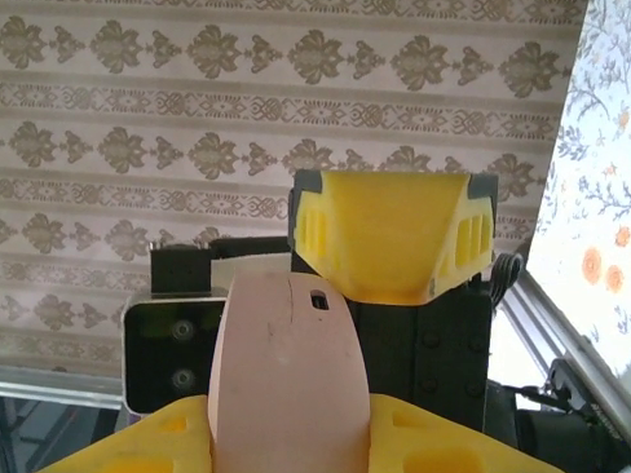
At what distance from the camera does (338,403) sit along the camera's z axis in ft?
0.27

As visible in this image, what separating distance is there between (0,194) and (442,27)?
684 millimetres

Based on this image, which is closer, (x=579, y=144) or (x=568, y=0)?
(x=579, y=144)

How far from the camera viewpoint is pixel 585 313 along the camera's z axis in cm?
51.1

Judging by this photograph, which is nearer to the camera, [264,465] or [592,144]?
[264,465]

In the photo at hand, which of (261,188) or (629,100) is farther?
(261,188)

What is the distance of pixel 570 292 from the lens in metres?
0.54

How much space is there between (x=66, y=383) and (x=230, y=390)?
90.5 cm

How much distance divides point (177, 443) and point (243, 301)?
0.03 metres

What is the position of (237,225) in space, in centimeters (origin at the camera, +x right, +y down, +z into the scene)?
(-11.7, -1.6, 74.9)

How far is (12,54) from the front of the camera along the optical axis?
2.198ft

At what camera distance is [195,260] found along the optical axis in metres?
0.18

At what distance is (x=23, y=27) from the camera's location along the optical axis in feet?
2.15

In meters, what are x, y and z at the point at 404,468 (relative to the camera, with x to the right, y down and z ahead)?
(0.012, 0.031, 0.069)

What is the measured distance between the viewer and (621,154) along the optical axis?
0.47 metres

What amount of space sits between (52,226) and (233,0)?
1.438 feet

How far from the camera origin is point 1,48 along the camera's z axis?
667 mm
